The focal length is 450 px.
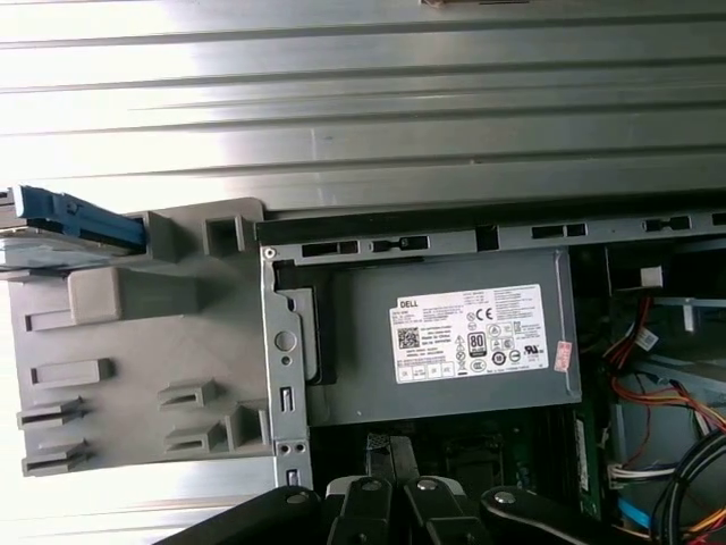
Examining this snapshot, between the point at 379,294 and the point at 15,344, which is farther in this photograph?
the point at 15,344

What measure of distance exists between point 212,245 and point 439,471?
250 millimetres

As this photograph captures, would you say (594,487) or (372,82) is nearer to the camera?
(594,487)

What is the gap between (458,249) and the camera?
216 millimetres

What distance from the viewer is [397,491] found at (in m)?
0.117

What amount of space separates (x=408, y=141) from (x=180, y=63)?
8.18 inches

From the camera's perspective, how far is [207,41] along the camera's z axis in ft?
1.260

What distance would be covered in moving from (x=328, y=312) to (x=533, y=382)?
0.108 metres

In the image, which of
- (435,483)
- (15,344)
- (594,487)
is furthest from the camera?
(15,344)

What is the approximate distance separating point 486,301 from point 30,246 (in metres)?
0.261

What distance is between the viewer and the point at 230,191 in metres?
0.381

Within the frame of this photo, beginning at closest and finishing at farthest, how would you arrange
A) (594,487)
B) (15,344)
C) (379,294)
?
(379,294) < (594,487) < (15,344)

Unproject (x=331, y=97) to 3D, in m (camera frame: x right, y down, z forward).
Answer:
(-0.027, -0.156, 0.385)

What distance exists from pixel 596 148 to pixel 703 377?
0.208m

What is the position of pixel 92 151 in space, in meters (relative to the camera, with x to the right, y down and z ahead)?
(-0.231, -0.108, 0.379)

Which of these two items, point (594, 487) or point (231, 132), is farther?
point (231, 132)

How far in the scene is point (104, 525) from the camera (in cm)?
36.9

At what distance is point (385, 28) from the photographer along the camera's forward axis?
0.388 m

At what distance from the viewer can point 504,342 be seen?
0.224 meters

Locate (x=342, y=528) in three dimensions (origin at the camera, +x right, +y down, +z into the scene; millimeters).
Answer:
(-4, 49, 88)

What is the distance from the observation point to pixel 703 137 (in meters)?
0.391

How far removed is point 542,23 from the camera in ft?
1.284

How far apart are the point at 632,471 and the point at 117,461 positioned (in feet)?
1.329
